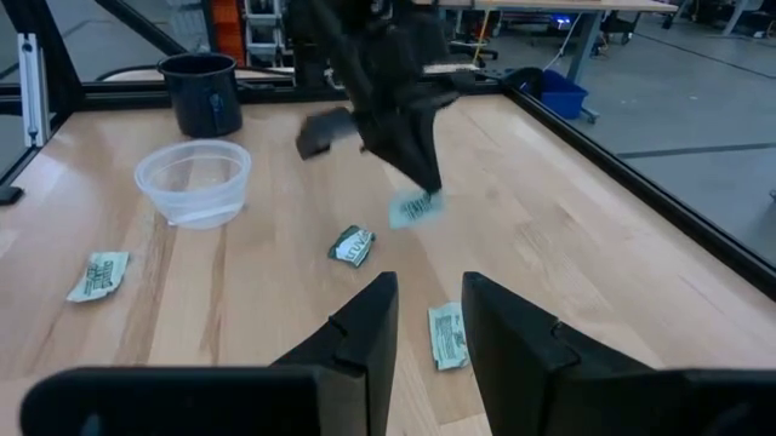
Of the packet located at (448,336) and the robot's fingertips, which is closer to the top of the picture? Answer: The robot's fingertips are closer to the top edge than the packet located at (448,336).
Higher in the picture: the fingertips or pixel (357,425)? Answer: The fingertips are higher in the picture.
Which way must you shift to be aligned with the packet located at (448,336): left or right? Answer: I'd say right.
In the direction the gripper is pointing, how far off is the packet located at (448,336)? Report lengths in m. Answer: 0.159 meters in the pointing direction.
